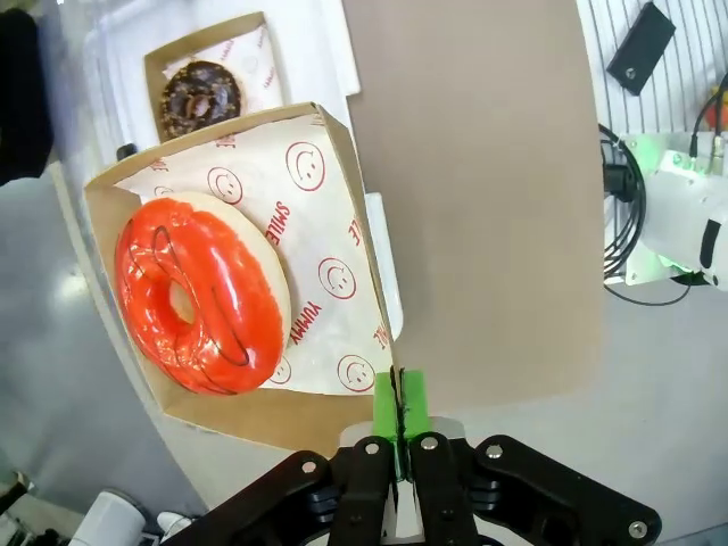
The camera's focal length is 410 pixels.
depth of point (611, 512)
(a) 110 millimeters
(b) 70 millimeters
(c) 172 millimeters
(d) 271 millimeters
b

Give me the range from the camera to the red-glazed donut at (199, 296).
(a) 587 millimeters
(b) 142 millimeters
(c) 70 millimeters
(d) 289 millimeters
b

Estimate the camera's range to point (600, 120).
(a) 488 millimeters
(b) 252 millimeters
a

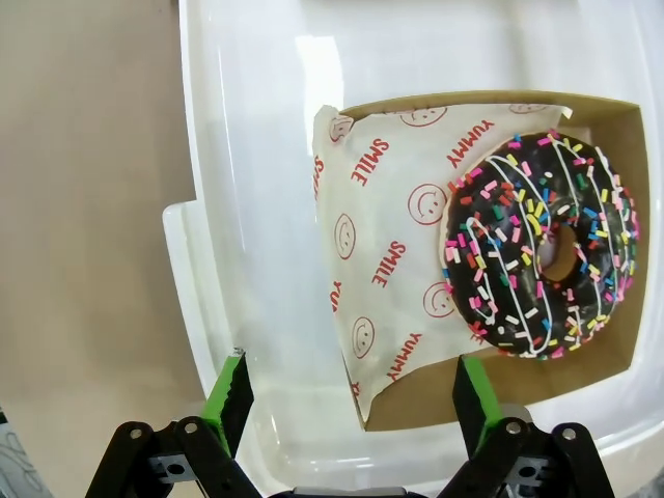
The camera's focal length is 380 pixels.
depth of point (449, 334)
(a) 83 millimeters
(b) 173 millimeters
b

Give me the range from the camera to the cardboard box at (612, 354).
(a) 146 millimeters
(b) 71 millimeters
a

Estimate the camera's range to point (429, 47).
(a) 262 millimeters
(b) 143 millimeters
b

